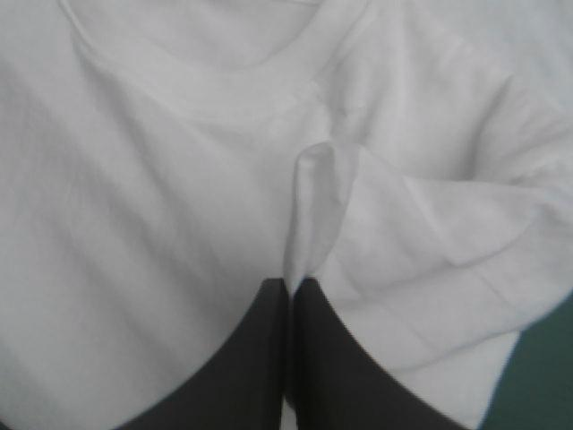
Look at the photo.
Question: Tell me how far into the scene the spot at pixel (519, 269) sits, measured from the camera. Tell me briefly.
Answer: About 0.172 m from the camera.

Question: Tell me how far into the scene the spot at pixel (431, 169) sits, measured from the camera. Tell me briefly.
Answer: About 0.188 m from the camera.

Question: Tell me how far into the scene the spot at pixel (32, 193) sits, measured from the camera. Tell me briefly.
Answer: About 0.215 m from the camera.

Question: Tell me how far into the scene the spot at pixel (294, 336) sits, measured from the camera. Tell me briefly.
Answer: About 0.104 m from the camera.

